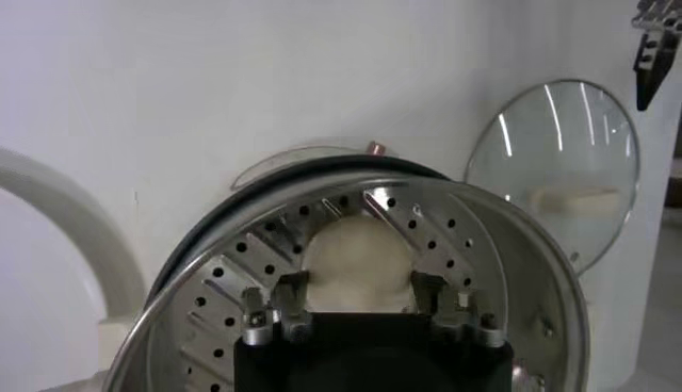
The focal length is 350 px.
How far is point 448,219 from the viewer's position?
10.71 inches

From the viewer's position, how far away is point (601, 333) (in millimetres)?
560

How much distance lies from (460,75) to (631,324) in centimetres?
52.0

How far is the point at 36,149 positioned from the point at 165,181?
107 millimetres

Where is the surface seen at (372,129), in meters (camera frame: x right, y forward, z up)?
(0.030, 0.382, 0.074)

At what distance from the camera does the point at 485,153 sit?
42.6 centimetres

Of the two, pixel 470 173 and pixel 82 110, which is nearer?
pixel 82 110

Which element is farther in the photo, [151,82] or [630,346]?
[630,346]

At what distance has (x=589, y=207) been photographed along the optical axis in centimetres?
39.5

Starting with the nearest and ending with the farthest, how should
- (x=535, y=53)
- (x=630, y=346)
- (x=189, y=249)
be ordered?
(x=189, y=249) → (x=535, y=53) → (x=630, y=346)

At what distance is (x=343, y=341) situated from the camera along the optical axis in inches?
5.73

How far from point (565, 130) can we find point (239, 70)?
40.5 centimetres

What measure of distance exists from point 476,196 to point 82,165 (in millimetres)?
341

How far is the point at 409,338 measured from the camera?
0.151m

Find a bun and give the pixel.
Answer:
(359, 264)

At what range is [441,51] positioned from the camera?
38.3 cm

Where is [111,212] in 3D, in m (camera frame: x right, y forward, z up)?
(-0.225, 0.334, -0.014)

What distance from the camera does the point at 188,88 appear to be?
0.327 m
